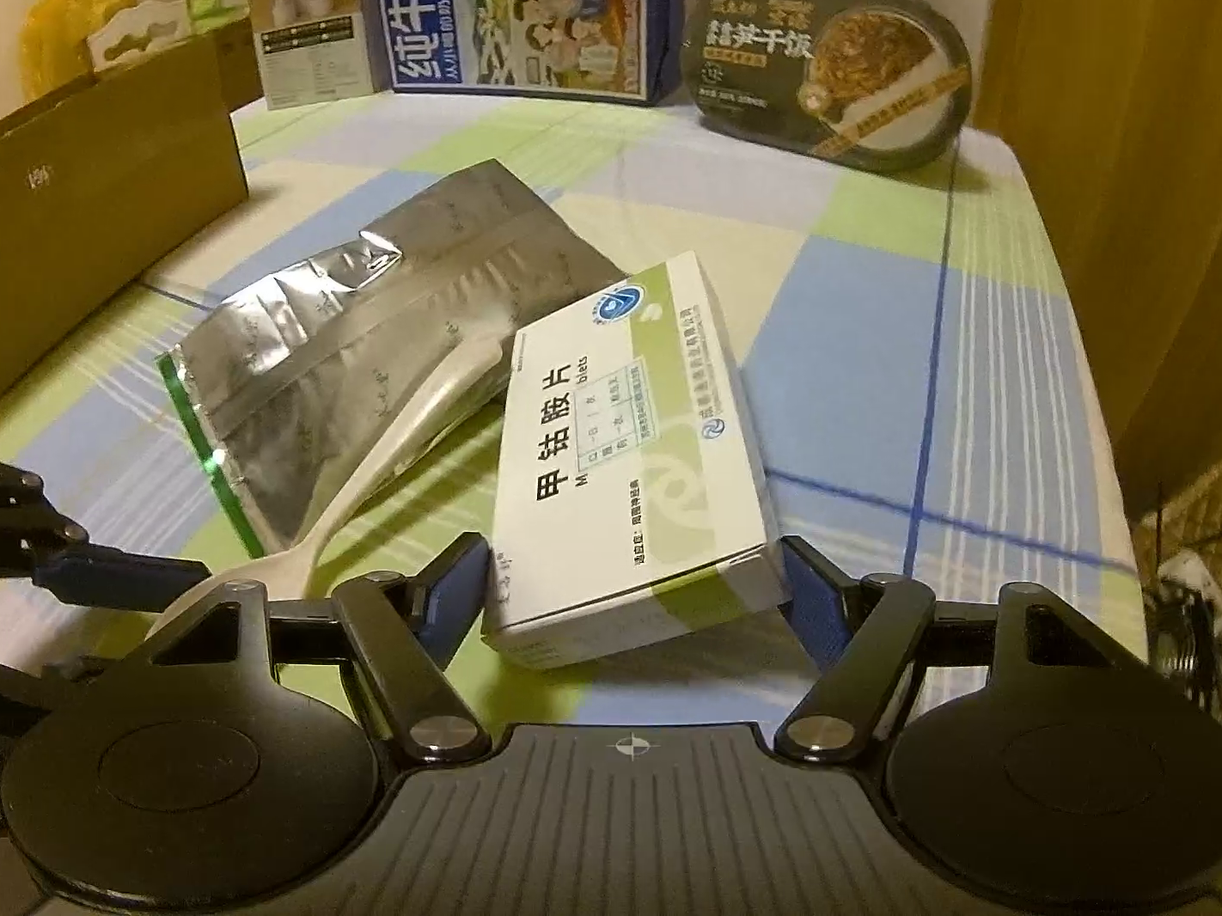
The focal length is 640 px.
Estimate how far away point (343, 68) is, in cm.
54.5
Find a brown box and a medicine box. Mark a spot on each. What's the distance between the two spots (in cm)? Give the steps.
Brown box: at (93, 210), depth ≈ 27.1 cm
Medicine box: at (633, 452), depth ≈ 13.8 cm
Difference in the image plane ≈ 34.0 cm
Depth difference = 27.1 − 13.8 = 13.3 cm
Straight-line distance = √(difference in the image plane² + depth difference²) = √(34.0² + 13.3²) = 36.5 cm
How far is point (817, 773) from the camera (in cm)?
5.0
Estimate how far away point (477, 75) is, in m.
0.52
